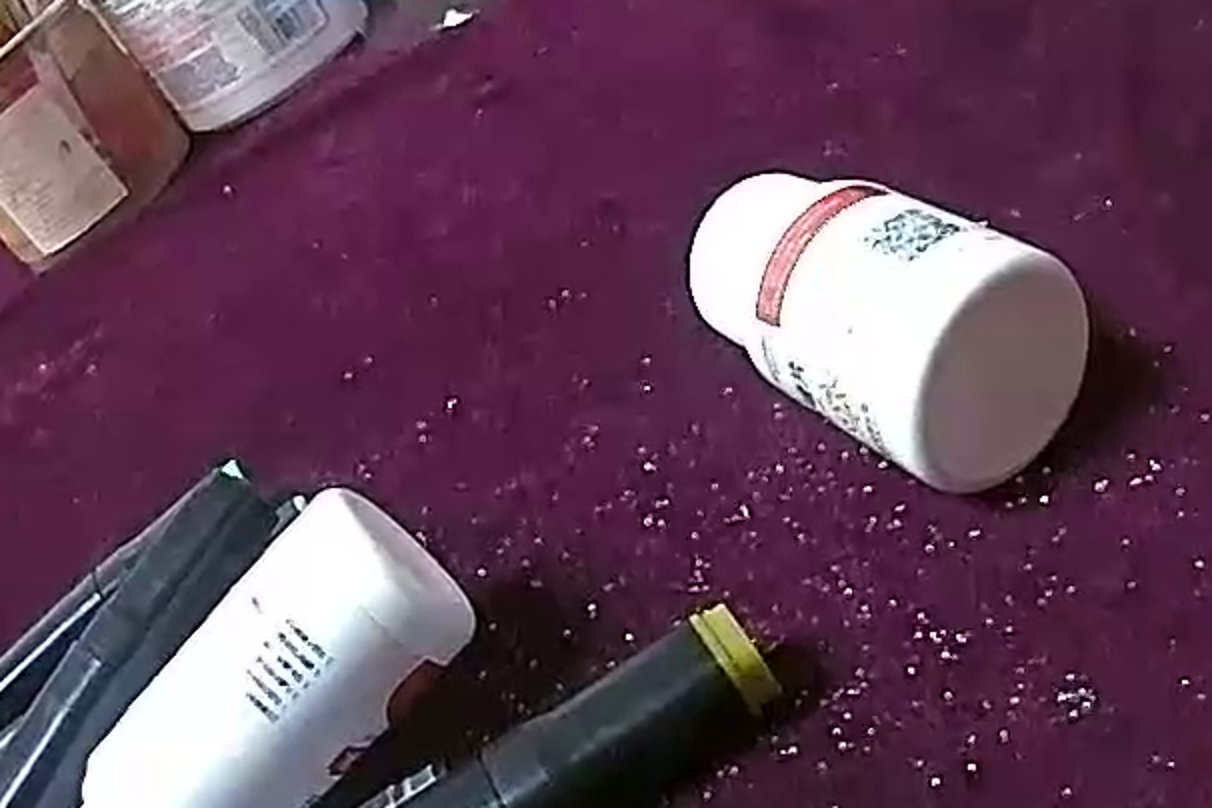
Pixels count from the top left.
(1) A person stands in front of the camera, facing it. Which of their hands, right or left, is nearer to the small red-banded white bottle located at [893, 329]? Answer in JSON.
Solution: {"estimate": "left"}
(2) From the camera, which is not to the left of the other, the yellow-tipped marker located at [553, 759] or the small red-banded white bottle located at [893, 329]? Answer in JSON.
Solution: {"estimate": "the small red-banded white bottle"}
(3) If the photo were flipped upside down, which of the small red-banded white bottle located at [893, 329] or the yellow-tipped marker located at [553, 759] would end up nearer the top edge? Answer in JSON.
Solution: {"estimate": "the yellow-tipped marker"}
